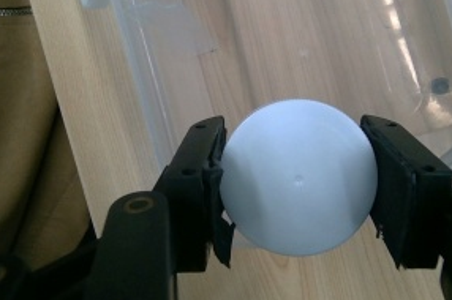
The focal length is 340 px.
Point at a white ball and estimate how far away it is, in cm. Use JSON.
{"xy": [299, 180], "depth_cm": 8.3}
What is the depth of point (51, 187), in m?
0.28
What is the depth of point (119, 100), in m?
0.23
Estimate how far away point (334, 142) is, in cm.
8.4
